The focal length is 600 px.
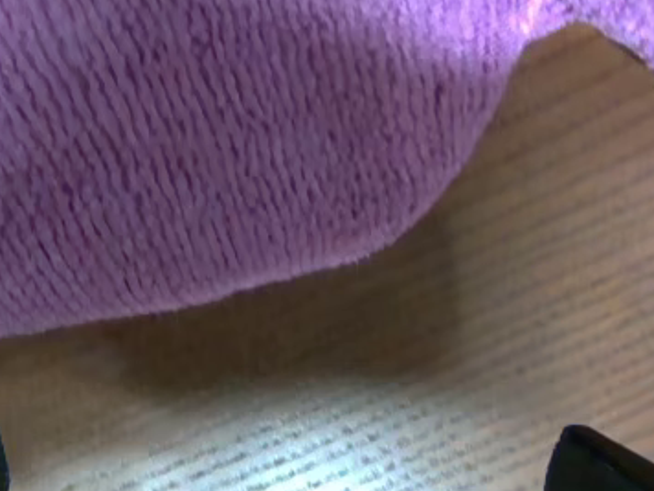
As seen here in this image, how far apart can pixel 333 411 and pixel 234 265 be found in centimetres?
4.6

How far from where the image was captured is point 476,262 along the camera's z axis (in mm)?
125

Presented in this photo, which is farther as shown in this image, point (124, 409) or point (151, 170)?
point (124, 409)

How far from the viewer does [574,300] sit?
130mm

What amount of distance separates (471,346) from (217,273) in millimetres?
61

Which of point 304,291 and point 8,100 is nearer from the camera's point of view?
point 8,100

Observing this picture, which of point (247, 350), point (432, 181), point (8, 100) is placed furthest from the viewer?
point (247, 350)

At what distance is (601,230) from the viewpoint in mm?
130

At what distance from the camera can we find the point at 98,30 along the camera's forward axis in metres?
0.073

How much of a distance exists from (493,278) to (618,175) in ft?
0.112

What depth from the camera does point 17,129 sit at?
0.241 ft

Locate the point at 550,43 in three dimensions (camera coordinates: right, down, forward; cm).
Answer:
(4.5, -4.1, 12.5)

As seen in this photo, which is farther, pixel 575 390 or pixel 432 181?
pixel 575 390

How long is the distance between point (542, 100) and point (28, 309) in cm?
10.5

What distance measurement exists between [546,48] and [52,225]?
0.332 ft

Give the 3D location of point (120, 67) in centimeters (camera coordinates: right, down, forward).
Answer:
(-2.7, -2.3, 7.4)

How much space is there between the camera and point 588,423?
13.2 cm

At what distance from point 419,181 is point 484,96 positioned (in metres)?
0.016

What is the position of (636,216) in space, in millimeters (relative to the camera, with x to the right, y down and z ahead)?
(64, -6, 131)

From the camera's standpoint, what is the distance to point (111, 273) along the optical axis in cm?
8.5

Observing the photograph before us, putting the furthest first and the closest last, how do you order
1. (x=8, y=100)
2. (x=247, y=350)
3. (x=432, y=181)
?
1. (x=247, y=350)
2. (x=432, y=181)
3. (x=8, y=100)

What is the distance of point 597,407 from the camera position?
132 mm

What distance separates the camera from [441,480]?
0.126 meters
